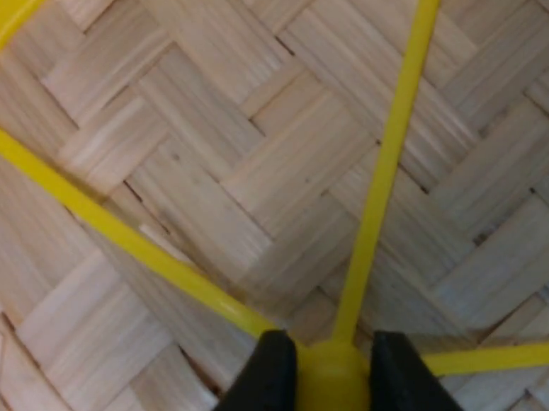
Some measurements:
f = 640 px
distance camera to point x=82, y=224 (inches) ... 5.3
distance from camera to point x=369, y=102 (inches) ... 5.0
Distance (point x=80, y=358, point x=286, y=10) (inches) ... 3.3
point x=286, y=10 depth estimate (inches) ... 5.1
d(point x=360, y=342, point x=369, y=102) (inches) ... 1.9
